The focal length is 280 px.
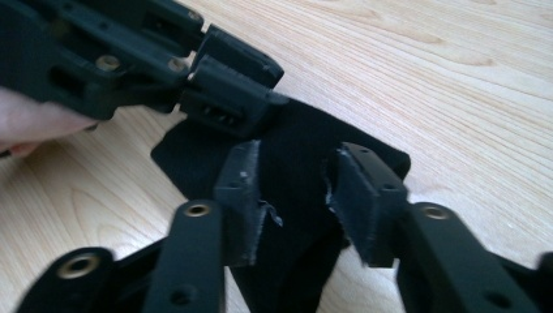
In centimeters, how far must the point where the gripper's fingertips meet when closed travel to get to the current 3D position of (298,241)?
2.7

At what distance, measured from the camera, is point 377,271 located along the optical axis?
0.12 meters

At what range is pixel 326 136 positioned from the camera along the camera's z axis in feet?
0.43

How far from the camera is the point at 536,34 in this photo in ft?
0.60

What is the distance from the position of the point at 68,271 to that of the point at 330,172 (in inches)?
3.25

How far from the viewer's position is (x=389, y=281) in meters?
0.12

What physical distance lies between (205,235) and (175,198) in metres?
0.10

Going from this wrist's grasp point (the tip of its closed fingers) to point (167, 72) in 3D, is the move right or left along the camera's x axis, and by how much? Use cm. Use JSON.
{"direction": "left", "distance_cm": 4.8}

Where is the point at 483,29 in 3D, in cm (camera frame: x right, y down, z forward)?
(14.1, -8.6, 19.1)

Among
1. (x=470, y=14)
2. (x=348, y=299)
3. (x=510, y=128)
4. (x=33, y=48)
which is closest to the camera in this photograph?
(x=33, y=48)

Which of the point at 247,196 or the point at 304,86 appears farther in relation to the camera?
the point at 304,86

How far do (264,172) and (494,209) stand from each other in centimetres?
11.1

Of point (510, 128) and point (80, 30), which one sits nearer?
point (80, 30)

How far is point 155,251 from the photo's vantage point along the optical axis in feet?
0.22

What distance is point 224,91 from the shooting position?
0.316ft

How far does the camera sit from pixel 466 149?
15.0 centimetres

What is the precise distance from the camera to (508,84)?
16.7 cm

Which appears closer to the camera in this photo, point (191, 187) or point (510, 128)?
point (191, 187)

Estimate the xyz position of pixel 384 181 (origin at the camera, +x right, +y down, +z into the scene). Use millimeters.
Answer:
(29, 7, 76)

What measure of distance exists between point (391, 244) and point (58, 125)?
0.454 feet

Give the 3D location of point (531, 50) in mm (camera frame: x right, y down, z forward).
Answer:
(162, -67, 178)

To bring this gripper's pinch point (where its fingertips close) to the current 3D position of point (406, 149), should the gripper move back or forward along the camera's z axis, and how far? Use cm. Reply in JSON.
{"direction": "forward", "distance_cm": 4.0}

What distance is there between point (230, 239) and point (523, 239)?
13.4 cm

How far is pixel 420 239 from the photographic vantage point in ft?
0.20

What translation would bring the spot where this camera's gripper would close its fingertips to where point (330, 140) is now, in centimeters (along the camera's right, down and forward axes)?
(1.6, -1.4, 1.9)

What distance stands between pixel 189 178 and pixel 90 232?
0.241 ft

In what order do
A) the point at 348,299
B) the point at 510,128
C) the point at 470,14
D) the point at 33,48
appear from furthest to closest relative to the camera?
1. the point at 470,14
2. the point at 510,128
3. the point at 348,299
4. the point at 33,48
